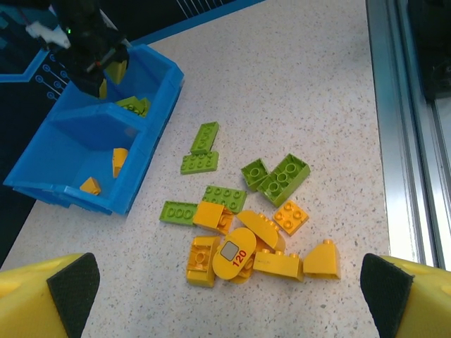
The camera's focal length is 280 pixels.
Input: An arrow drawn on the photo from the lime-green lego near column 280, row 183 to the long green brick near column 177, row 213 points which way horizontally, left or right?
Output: left
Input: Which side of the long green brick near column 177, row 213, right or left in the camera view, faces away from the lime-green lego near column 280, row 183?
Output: left
